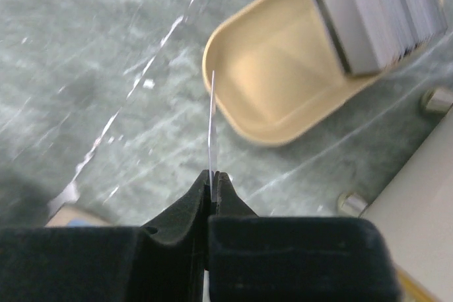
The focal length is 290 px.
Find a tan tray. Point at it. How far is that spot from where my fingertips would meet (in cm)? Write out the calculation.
Where the fingertips would meet: at (215, 178), depth ~ 14.9 cm
Tan tray: at (284, 85), depth ~ 25.9 cm
Ahead = object depth - fingertip depth = 25.9 - 14.9 = 11.0 cm
Right of the fingertips ~ 5.8 cm
Down from the fingertips ~ -7.0 cm
Total distance = sqrt(ahead**2 + right**2 + down**2) = sqrt(11.0**2 + 5.8**2 + (-7.0)**2) = 14.3 cm
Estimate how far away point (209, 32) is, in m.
0.247
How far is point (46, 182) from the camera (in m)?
0.256
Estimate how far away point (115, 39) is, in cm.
24.0
